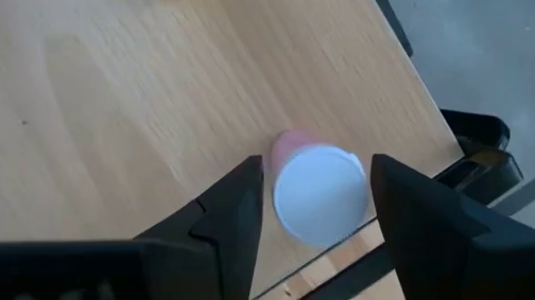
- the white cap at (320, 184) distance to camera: 90 mm
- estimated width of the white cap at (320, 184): 25 mm
